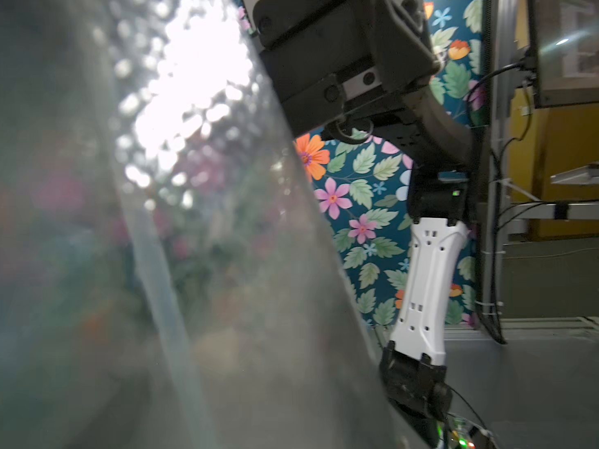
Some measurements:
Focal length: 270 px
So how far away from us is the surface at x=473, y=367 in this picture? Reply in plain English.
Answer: I'd say 66.2 centimetres.
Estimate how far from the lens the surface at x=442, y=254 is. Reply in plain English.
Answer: The camera is 43.1 centimetres from the surface at x=442, y=254.
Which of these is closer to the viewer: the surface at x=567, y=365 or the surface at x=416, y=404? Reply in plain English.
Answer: The surface at x=416, y=404 is closer.
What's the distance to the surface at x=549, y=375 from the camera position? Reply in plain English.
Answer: 64.1 centimetres, roughly.
